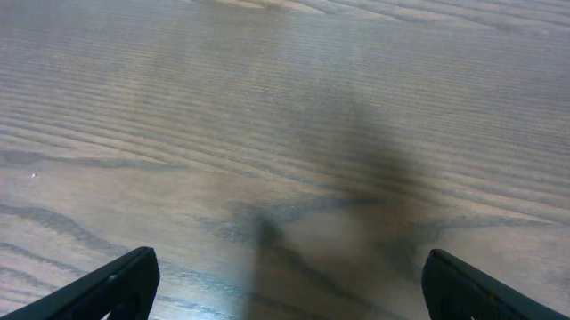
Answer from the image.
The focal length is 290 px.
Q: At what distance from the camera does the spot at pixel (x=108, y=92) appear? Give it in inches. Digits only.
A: 9.7
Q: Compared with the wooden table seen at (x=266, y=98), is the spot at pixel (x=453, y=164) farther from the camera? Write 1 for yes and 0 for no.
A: 0
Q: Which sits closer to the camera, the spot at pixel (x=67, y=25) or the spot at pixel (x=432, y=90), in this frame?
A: spot at pixel (x=432, y=90)
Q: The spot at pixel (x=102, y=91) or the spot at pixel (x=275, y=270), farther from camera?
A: spot at pixel (x=102, y=91)
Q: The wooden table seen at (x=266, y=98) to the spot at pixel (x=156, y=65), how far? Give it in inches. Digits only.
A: 4.2
